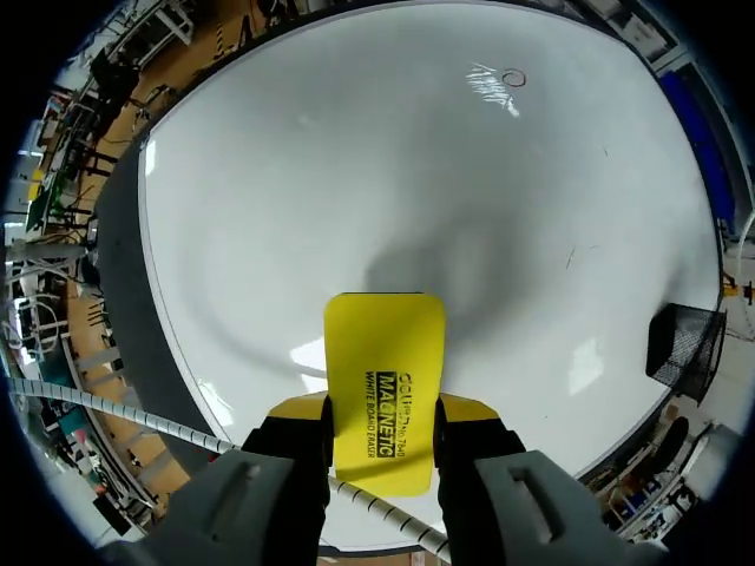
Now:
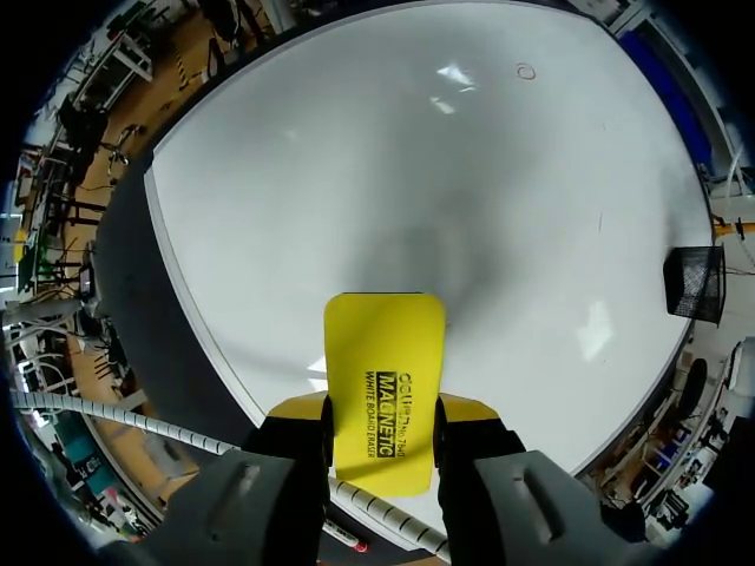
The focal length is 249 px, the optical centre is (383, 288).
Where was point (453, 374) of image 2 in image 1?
hidden
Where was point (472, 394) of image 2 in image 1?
hidden
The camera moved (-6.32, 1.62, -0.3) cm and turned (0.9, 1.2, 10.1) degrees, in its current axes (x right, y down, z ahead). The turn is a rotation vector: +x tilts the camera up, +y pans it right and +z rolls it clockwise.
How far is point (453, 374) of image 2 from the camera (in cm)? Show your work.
Same point in image 1: hidden, so can't triangulate
Estimated depth ≈ 16.3 cm
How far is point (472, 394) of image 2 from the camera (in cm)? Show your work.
Same point in image 1: hidden, so can't triangulate
Estimated depth ≈ 16.4 cm
